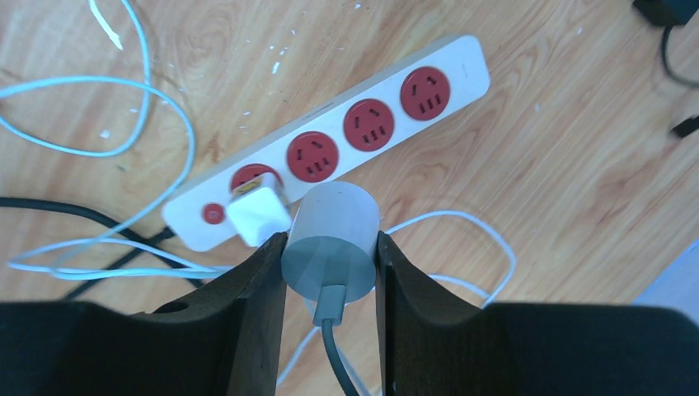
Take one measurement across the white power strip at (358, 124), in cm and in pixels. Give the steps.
Physical size ≈ 24.8 cm
Endpoints: (172, 229), (483, 55)
Apparent size = √((483 − 172)² + (229 − 55)²) = 356 px
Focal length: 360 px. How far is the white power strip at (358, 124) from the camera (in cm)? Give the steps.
Distance from the camera = focal length × physical size / apparent size = 360 × 24.8 / 356 = 25.1 cm
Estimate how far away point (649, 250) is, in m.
0.400
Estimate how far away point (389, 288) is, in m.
0.093
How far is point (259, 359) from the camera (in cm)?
8.9
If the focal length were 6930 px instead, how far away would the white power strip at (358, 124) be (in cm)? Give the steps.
Distance from the camera = focal length × physical size / apparent size = 6930 × 24.8 / 356 = 482.8 cm
